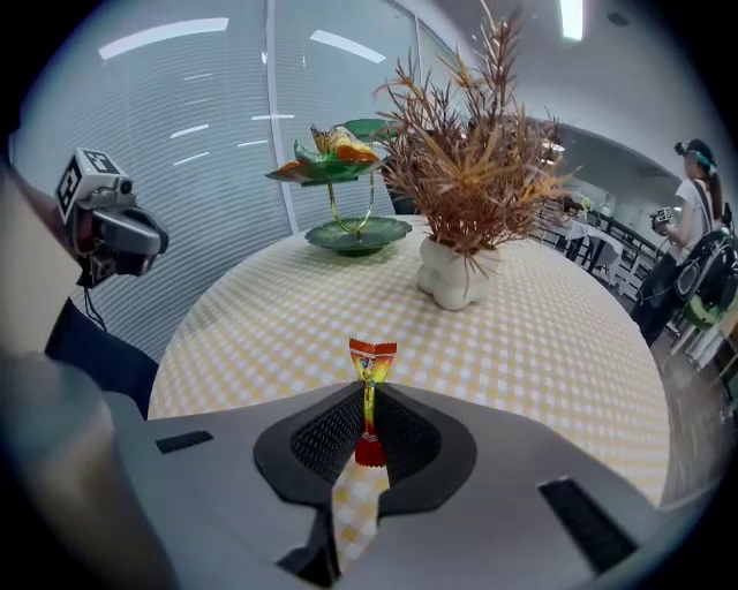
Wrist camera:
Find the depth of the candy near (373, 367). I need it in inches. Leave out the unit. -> 4.6
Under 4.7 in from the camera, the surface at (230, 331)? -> no
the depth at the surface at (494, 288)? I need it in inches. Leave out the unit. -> 10.0
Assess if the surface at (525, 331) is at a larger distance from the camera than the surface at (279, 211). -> no
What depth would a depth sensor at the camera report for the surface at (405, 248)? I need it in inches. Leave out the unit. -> 15.7
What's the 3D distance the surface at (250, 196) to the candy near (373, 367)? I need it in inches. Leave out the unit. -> 31.5
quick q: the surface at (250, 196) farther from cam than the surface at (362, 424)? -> yes
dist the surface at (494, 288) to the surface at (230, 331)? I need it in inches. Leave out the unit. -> 16.5
